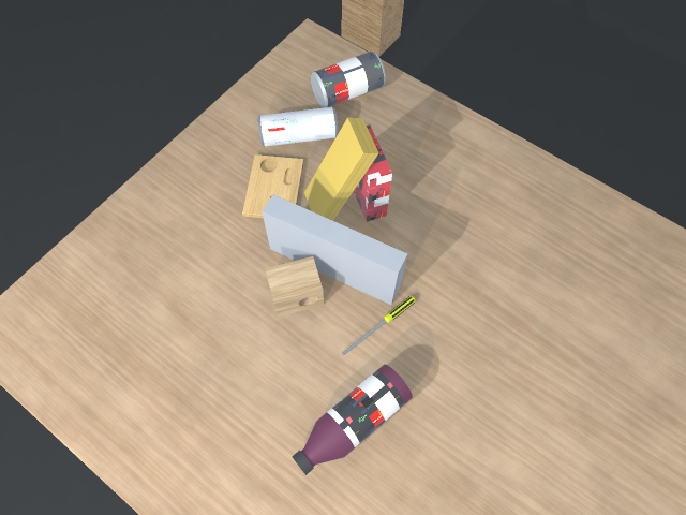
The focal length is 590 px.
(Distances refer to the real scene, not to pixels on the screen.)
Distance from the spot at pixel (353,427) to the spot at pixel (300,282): 22 centimeters
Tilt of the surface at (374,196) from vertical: 0 degrees
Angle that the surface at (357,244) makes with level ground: 0 degrees
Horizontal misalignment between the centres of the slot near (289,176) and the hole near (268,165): 4 centimeters
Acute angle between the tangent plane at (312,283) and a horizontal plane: 0 degrees
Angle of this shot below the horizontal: 63 degrees
